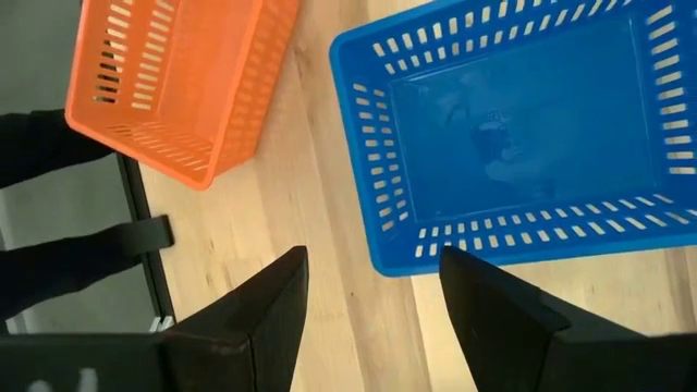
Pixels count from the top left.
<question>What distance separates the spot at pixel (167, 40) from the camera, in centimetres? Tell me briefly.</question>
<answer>The spot at pixel (167, 40) sits 25.1 centimetres from the camera.</answer>
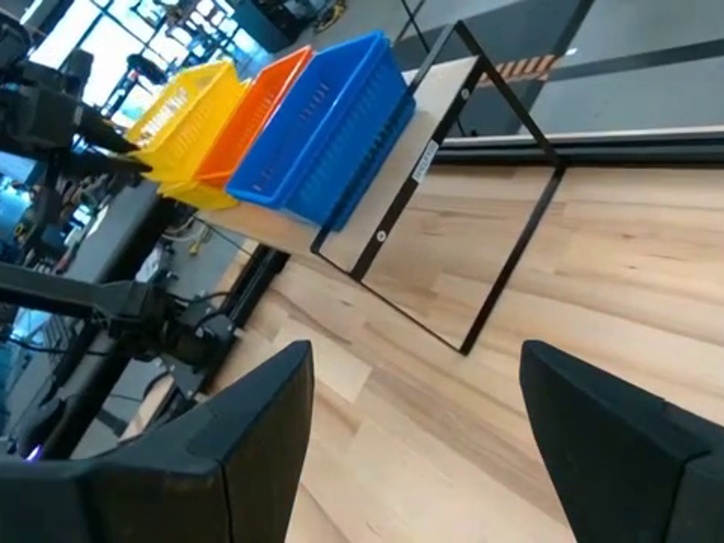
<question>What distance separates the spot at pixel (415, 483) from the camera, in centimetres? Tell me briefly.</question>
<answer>The spot at pixel (415, 483) sits 39.7 centimetres from the camera.</answer>
